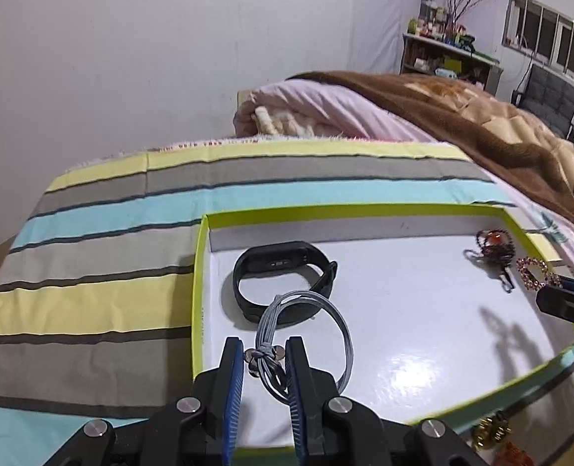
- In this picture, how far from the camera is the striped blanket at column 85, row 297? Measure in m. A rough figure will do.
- About 0.18 meters.
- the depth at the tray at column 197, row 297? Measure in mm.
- I'd say 153 millimeters.
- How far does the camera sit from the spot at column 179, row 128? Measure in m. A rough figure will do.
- Roughly 1.17 meters from the viewpoint.
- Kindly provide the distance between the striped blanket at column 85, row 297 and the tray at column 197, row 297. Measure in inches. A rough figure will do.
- About 4 inches apart.
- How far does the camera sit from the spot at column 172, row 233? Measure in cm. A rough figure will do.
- Its depth is about 24 centimeters.
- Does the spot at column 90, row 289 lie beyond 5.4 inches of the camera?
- yep
